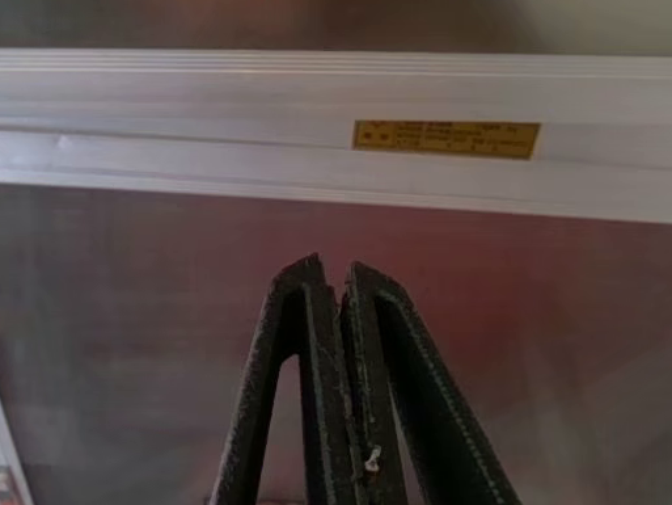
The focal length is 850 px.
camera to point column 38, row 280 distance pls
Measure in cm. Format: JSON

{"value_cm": 49.7}

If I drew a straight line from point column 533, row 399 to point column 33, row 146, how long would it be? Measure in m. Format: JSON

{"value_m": 0.362}

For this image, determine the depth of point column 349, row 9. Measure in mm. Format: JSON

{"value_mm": 383}

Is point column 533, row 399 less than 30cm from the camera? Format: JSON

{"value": false}

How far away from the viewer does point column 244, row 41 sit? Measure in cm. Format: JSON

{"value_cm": 39.4}

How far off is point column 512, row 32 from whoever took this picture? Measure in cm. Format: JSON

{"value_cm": 39.1}

